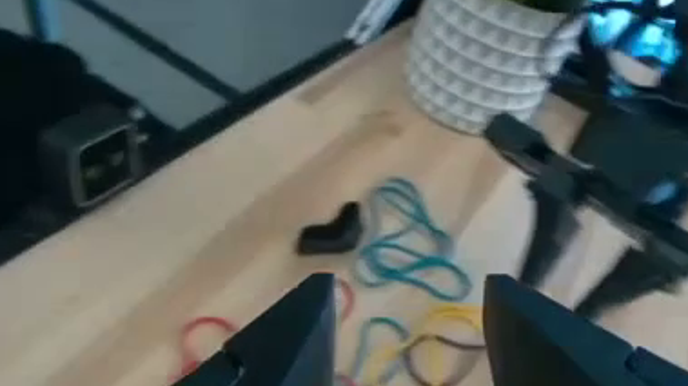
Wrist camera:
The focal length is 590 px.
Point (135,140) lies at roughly 36.2cm from the camera.
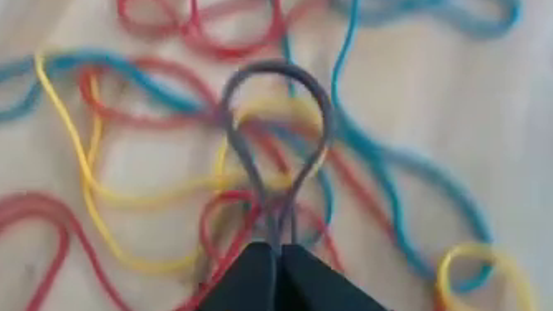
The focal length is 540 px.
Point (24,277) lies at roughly 16.2cm from the camera.
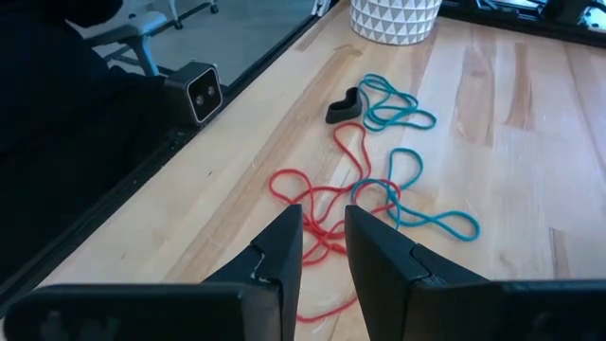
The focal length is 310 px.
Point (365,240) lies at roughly 8.5cm from the camera.
